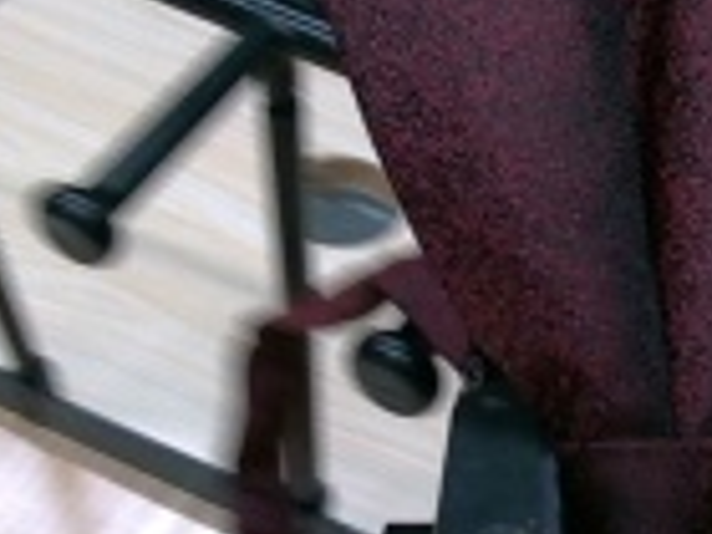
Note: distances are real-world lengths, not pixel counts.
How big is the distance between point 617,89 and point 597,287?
1.6 cm

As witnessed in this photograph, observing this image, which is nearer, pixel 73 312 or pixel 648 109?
pixel 648 109

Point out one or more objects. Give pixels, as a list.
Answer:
- dark red bow tie (633,119)

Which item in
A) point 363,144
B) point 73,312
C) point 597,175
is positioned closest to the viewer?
point 597,175

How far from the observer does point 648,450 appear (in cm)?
8.9

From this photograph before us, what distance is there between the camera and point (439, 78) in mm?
93

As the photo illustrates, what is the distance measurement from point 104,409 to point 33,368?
0.04m

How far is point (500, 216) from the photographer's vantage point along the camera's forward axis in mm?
91

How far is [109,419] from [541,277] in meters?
0.26

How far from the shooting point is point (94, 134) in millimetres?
445

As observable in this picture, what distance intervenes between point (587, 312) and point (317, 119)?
381mm

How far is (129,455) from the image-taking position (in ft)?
1.09

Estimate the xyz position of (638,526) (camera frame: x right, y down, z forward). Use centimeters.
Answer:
(2.4, 2.2, 8.9)

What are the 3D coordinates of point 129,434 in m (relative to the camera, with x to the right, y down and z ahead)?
(-0.064, 0.049, 0.329)

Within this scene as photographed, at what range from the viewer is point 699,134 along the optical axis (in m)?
0.09

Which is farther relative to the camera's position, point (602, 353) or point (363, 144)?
point (363, 144)

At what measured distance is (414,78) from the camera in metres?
0.09

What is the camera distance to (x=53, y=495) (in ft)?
1.08
